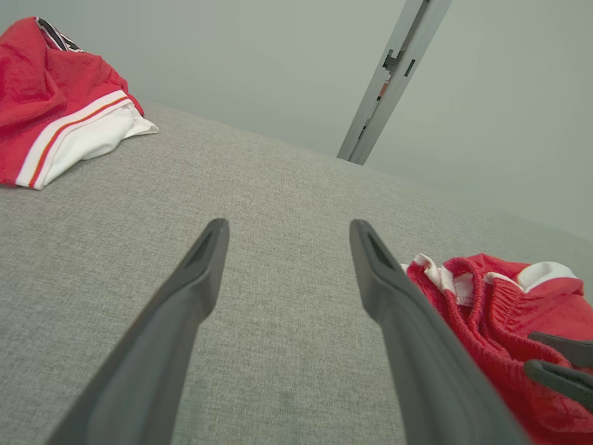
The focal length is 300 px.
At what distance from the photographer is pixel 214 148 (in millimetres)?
334

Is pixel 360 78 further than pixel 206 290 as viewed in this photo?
Yes

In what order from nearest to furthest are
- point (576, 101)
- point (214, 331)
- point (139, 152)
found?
1. point (214, 331)
2. point (139, 152)
3. point (576, 101)

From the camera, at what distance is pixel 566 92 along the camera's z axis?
66.9 cm

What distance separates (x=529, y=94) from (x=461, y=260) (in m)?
0.66

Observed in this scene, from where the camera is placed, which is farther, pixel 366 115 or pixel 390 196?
pixel 366 115

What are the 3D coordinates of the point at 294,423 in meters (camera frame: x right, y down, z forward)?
(-0.001, 0.106, 0.159)

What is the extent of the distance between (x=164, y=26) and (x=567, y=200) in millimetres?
1106

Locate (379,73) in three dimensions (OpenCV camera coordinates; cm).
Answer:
(17.7, -31.7, 63.5)

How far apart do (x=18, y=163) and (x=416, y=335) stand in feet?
0.92

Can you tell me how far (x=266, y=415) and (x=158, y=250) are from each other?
0.12 meters

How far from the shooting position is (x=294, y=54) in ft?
1.98

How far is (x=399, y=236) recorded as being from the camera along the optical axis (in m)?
0.31

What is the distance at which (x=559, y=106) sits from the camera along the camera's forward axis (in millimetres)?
689

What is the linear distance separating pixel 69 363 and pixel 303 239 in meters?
0.18

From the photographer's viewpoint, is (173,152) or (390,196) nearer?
(173,152)

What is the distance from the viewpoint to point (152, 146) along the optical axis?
0.30 metres

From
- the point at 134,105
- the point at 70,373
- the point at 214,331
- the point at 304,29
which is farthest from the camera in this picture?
the point at 304,29

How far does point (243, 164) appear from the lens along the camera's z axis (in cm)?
32.5

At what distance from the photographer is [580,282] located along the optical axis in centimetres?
24.1

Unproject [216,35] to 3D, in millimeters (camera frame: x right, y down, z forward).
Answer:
(-158, -372, 573)

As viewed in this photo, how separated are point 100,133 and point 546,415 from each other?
0.38 m

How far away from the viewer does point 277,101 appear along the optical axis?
65.9 centimetres
